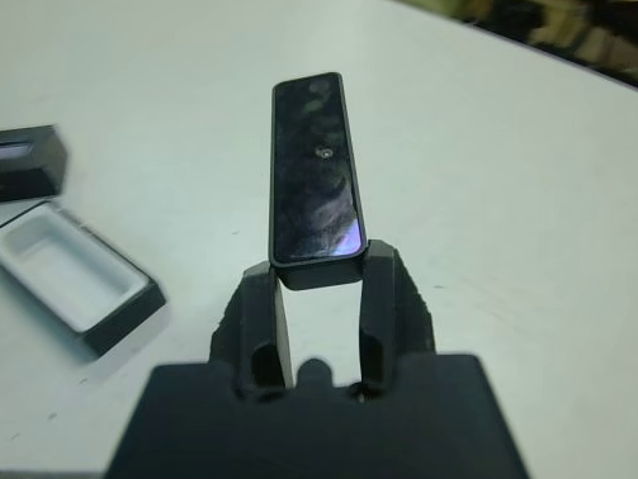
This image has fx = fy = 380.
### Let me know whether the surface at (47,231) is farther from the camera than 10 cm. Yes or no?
Yes.

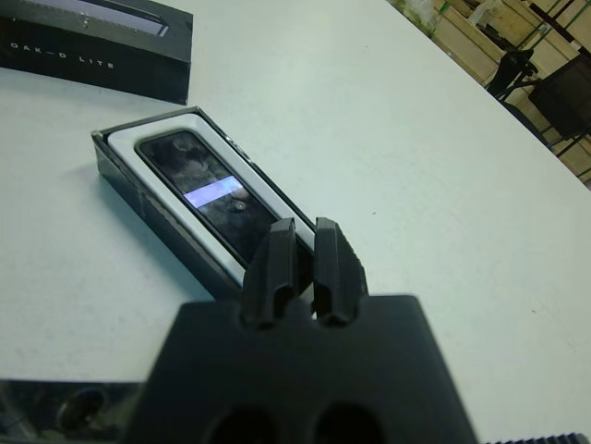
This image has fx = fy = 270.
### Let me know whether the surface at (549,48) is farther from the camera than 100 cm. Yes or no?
Yes.

